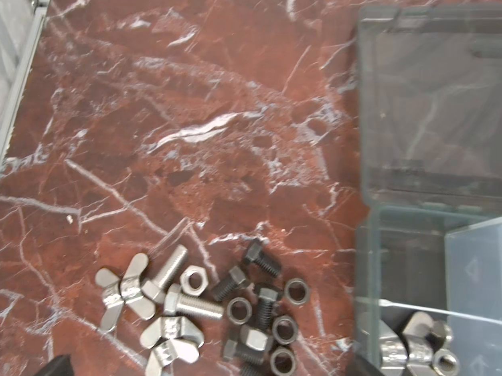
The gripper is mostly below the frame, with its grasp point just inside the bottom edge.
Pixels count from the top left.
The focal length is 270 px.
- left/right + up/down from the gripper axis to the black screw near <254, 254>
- Aligning the claw with the black screw near <254, 254> in the gripper frame takes 3.8 cm to the right and 3.9 cm down.
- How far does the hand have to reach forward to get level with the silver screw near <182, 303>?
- Something like 11.5 cm.
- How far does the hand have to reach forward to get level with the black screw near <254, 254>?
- Something like 12.9 cm.
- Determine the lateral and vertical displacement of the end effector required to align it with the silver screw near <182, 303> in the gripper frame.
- To line the gripper up with the silver screw near <182, 303> in its own frame, it should move 2.3 cm to the left and 7.6 cm down.
